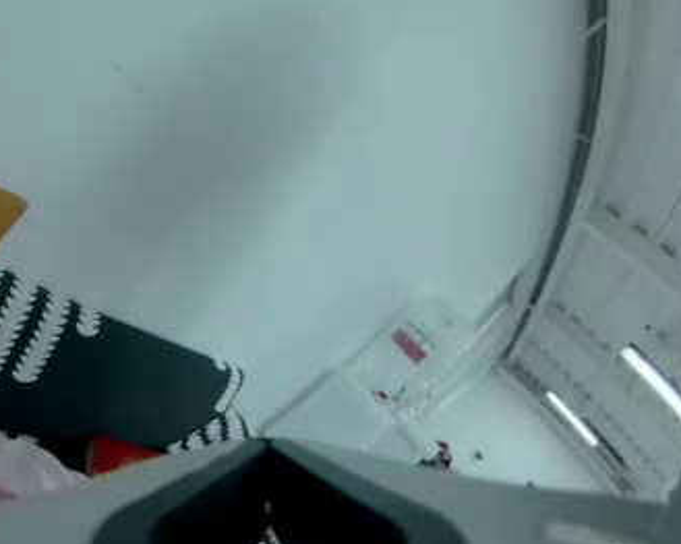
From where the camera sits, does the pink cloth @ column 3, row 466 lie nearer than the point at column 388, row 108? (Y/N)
Y.
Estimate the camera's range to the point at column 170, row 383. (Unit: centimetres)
I'd estimate 65.2 cm.
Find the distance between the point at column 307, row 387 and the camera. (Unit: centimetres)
Maybe 126.1 cm.
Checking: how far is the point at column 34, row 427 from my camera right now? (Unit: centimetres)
It's roughly 37.9 cm from the lens.
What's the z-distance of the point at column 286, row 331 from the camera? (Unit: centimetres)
The depth is 94.7 cm.
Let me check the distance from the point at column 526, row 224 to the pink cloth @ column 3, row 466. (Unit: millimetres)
Roughly 2513 mm.
